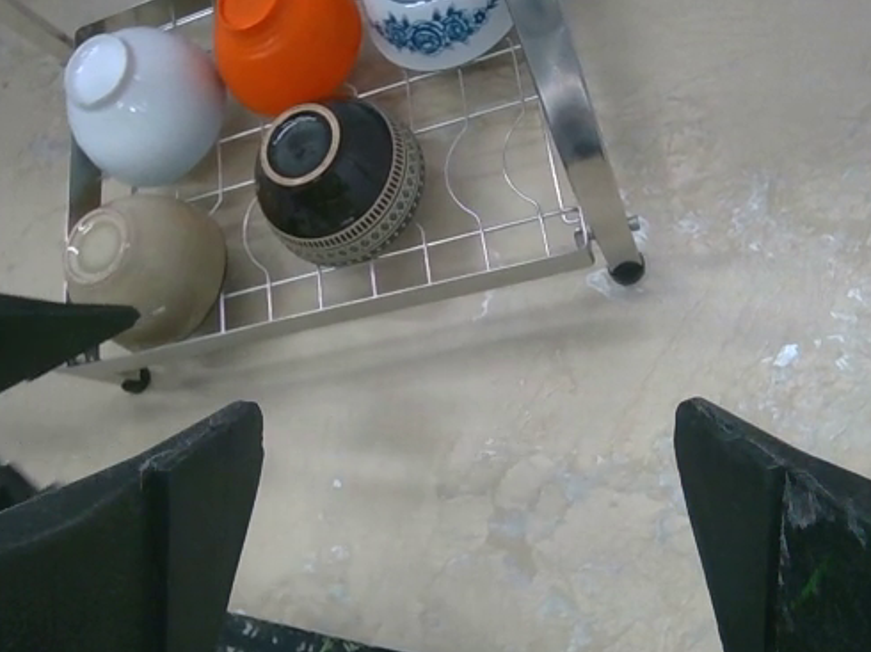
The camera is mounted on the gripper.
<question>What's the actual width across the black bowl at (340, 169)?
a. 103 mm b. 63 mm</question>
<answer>a.</answer>
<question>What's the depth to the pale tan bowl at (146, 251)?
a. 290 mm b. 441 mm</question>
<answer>b.</answer>
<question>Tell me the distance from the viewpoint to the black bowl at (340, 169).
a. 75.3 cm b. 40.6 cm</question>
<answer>b.</answer>
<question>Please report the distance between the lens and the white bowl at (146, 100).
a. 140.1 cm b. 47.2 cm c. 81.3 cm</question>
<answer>b.</answer>
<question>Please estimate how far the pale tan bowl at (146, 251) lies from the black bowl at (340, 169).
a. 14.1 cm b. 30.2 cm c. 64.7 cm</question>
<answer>a.</answer>
